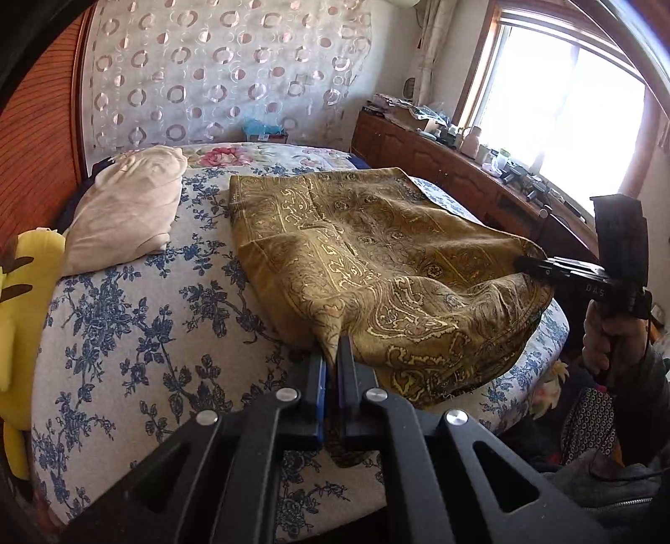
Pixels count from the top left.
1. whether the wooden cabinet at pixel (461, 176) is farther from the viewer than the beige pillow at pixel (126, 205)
Yes
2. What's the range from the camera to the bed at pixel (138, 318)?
The depth of the bed at pixel (138, 318) is 15.1 centimeters.
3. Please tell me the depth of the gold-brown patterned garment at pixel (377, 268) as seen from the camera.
The depth at the gold-brown patterned garment at pixel (377, 268) is 22.4 centimeters.
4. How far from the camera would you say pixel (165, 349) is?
The depth of pixel (165, 349) is 14.3 centimeters.
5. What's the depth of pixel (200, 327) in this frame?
Pixel (200, 327) has a depth from the camera of 16.4 centimeters.
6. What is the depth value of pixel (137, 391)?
The depth at pixel (137, 391) is 11.4 centimeters.
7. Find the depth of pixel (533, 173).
In this image, the depth of pixel (533, 173) is roughly 124.2 centimeters.
